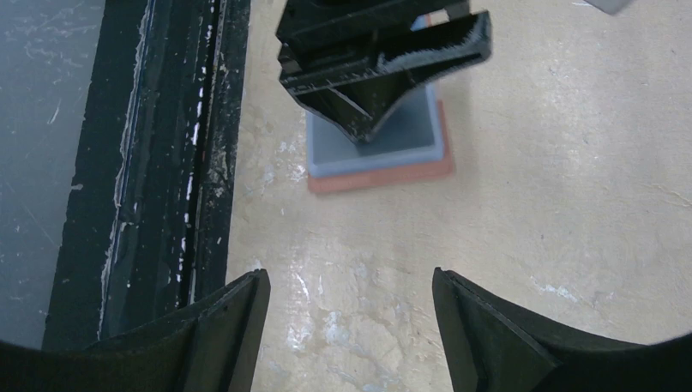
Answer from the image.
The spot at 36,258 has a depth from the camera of 12.4 inches.
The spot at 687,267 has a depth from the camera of 8.7 inches.
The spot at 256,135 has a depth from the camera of 11.8 inches.
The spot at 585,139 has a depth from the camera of 9.7 inches.
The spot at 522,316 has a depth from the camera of 3.5 inches.
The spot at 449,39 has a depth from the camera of 6.1 inches.
